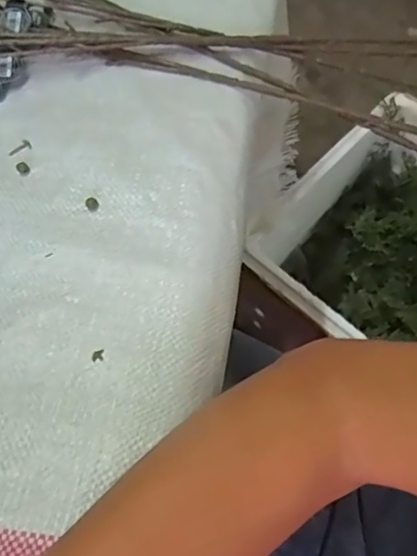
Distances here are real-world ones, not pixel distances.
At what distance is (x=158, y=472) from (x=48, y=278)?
146 millimetres

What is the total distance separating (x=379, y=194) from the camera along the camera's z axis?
1.031 meters

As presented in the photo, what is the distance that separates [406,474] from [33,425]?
18.5 centimetres

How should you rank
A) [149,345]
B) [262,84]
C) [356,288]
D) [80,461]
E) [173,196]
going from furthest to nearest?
1. [356,288]
2. [262,84]
3. [173,196]
4. [149,345]
5. [80,461]

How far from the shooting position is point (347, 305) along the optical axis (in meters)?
0.922

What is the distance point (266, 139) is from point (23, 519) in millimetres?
592

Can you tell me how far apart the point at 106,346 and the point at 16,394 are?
5.3cm

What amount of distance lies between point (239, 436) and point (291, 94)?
0.829 feet

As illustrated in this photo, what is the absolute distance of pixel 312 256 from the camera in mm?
1043

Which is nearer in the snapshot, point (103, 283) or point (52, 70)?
point (103, 283)

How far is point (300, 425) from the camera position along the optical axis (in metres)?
0.237

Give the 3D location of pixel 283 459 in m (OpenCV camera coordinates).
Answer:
(0.033, 0.079, 0.233)

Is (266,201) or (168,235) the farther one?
(266,201)

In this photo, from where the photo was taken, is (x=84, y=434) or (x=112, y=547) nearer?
(x=112, y=547)

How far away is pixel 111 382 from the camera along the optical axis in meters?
0.290

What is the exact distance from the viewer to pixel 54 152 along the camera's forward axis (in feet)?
1.176

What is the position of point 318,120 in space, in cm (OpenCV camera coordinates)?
(29.0, -41.6, 137.1)

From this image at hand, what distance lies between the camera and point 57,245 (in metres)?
0.325

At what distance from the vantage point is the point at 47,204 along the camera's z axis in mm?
339

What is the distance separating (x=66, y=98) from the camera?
378 millimetres

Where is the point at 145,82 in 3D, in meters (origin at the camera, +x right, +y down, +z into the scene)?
(-0.046, -0.142, 0.380)

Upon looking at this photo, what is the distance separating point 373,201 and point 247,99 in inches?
28.44

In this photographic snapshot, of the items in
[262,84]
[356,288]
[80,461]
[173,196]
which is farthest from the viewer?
[356,288]
